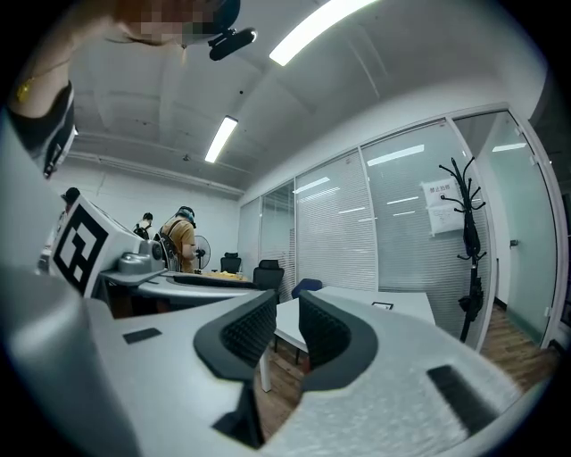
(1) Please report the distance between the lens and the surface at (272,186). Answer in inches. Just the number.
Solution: 106.4
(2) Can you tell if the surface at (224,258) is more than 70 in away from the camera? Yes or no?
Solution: Yes.
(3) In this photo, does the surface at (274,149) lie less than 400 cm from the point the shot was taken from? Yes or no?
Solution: Yes.
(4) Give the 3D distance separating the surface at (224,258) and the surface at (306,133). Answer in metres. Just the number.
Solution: 3.335
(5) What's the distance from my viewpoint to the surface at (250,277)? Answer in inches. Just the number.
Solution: 114.5
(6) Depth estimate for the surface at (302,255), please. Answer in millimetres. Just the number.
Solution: 1864
